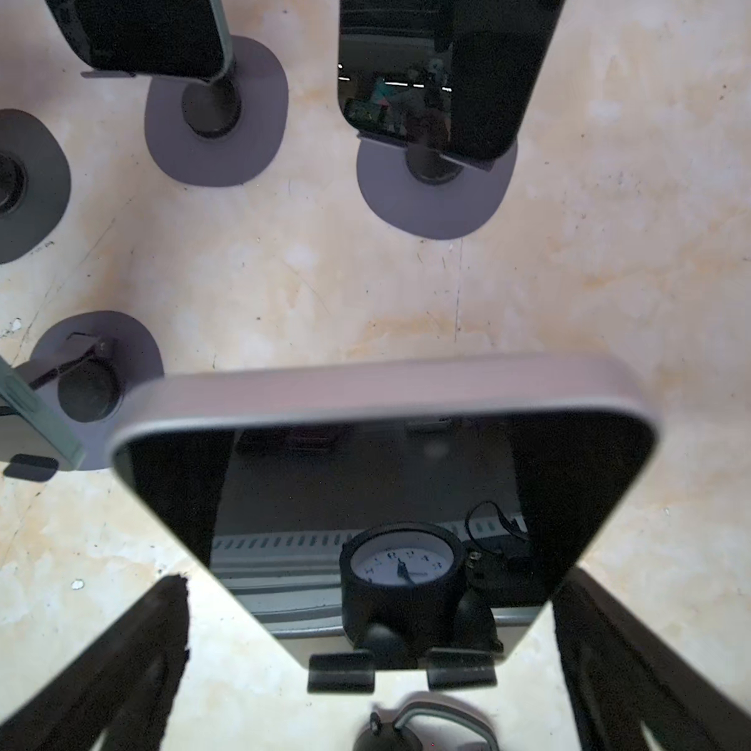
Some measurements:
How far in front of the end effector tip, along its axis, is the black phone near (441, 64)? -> about 114mm
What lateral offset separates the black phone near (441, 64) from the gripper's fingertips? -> right by 26mm
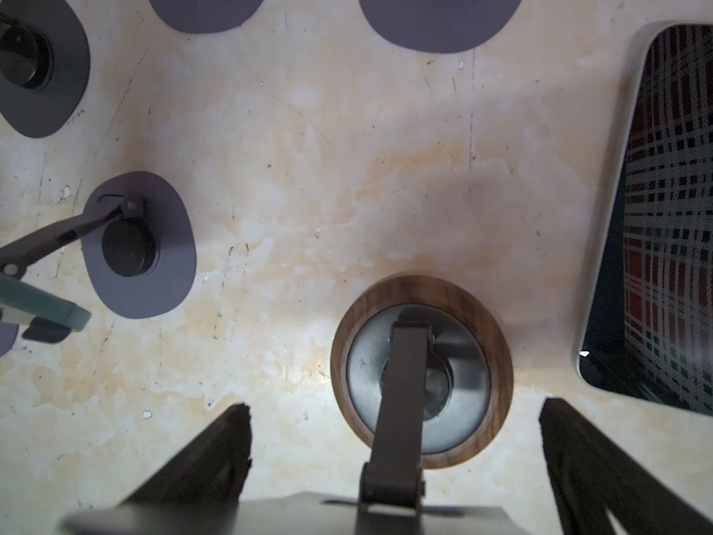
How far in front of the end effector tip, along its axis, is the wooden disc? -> about 70mm
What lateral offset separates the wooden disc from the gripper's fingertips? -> right by 7mm
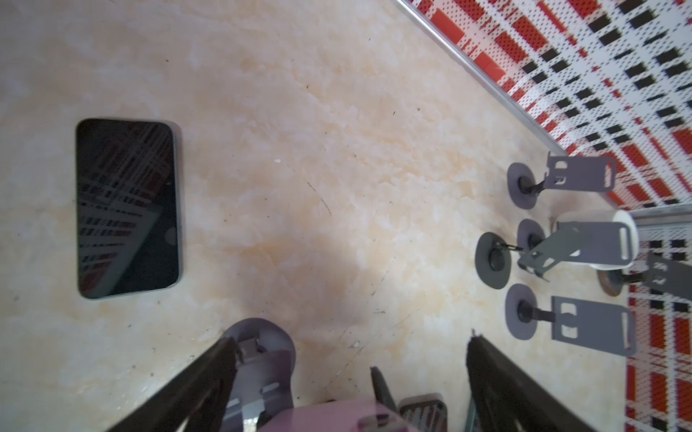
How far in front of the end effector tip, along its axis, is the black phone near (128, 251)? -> about 118mm
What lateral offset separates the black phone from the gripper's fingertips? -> left by 193mm
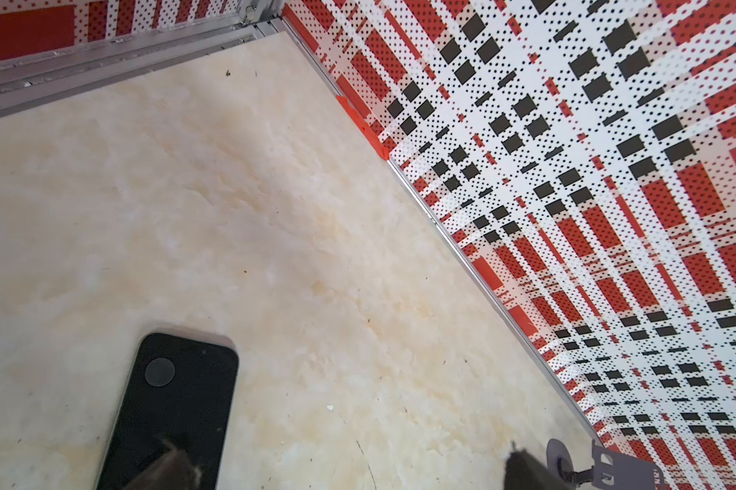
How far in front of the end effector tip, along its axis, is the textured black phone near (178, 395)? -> about 118mm
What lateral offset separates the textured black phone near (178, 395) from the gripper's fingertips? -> left by 116mm
